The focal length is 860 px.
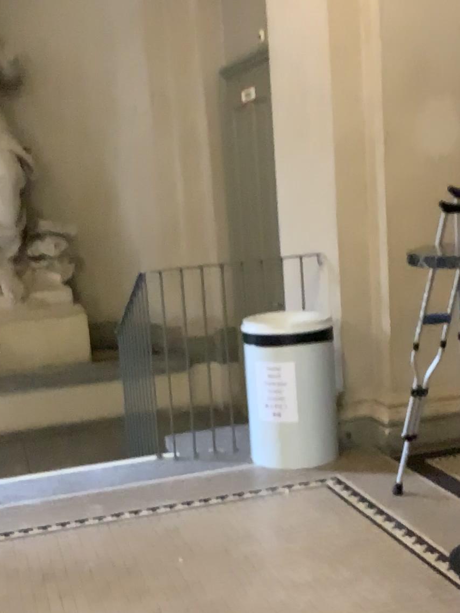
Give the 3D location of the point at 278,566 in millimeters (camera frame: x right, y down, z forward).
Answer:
(178, 951, 3119)

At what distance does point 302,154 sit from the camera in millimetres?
4488

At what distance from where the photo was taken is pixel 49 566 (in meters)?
3.23

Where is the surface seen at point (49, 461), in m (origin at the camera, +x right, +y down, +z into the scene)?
(-1.02, 0.87, 4.77)

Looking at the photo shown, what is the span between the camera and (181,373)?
4524mm

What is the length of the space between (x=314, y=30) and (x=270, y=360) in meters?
1.63

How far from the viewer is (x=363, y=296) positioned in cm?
437

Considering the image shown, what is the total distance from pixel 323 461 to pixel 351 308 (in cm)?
79

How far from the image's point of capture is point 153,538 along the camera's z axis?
3.46 m

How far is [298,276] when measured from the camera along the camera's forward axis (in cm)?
450

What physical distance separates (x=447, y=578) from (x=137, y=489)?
1.61 meters

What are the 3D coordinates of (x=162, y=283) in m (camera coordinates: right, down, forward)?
(-0.35, -0.11, 4.43)

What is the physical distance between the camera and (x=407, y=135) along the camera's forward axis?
4245 mm

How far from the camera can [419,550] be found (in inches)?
124

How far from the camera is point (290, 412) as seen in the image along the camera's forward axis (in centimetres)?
414
